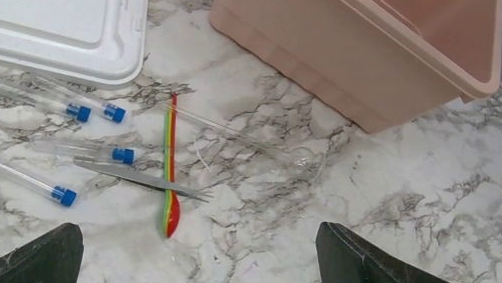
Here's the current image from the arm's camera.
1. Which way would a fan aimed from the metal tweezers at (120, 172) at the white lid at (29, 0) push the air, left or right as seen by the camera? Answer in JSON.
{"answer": "left"}
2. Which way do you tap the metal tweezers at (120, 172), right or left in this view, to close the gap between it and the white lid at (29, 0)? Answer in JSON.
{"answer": "left"}
